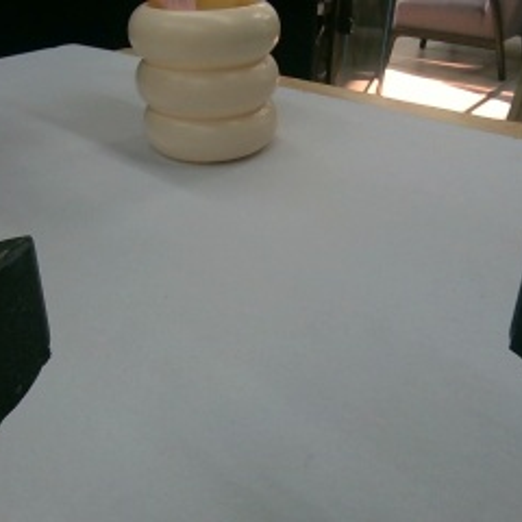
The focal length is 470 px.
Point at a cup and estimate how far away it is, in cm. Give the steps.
Location: (209, 68)
Edges: (135, 81), (275, 81)
Span in pixels = 275 − 135 = 140 px
Physical span ≈ 9.6 cm
Distance = focal length × physical span ÷ span in pixels = 470 × 9.6 ÷ 140 = 32.2 cm
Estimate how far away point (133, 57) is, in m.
0.618
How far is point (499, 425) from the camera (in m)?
0.163
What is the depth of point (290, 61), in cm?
158.9
